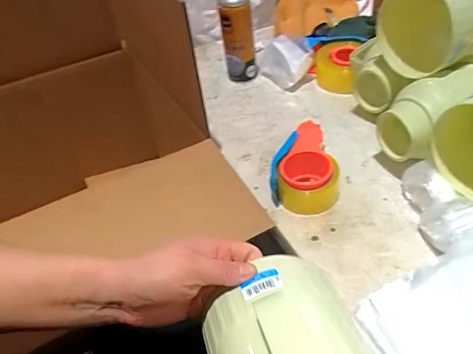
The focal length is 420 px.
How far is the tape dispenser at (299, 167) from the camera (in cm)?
67.7
